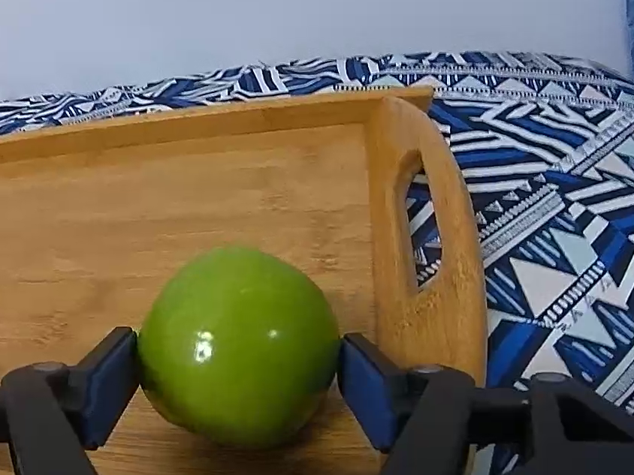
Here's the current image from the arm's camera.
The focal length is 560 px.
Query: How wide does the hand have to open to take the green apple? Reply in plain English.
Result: About 4.4 centimeters across.
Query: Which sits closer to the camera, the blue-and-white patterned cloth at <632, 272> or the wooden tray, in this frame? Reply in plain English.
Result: Going with the blue-and-white patterned cloth.
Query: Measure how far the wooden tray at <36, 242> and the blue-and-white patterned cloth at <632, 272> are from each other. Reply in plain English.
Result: Best guess: 29.6 centimeters.
